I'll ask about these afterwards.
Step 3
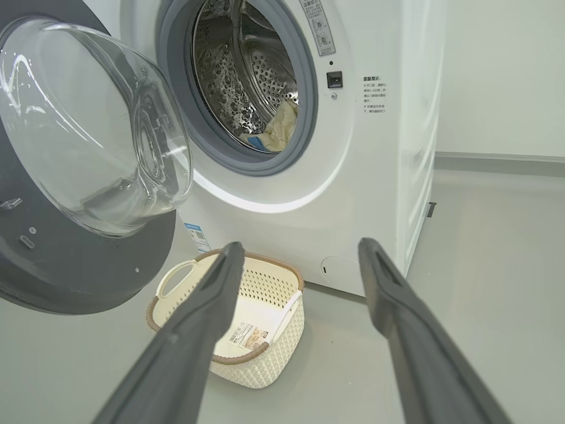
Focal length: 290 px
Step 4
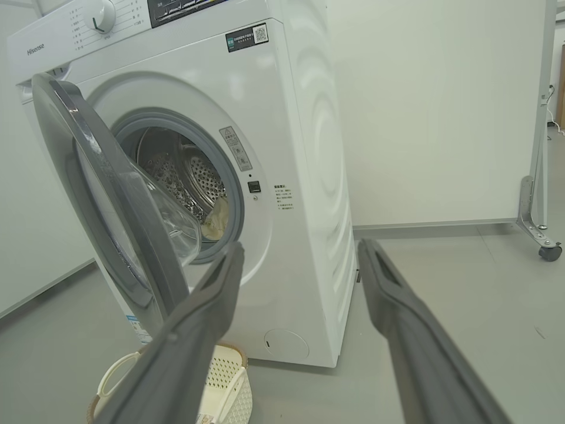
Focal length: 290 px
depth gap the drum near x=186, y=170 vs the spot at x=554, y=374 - 33.7 centimeters
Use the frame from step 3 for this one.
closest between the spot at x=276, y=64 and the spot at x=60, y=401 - the spot at x=60, y=401
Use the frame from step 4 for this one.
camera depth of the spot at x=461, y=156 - 96.8 centimeters
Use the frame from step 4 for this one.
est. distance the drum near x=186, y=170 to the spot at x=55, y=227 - 86.6 centimeters
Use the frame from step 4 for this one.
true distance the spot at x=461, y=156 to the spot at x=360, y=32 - 54.3 centimeters
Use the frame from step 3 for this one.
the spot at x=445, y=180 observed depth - 97.6 centimeters
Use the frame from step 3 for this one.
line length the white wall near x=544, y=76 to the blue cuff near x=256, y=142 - 80.9 centimeters
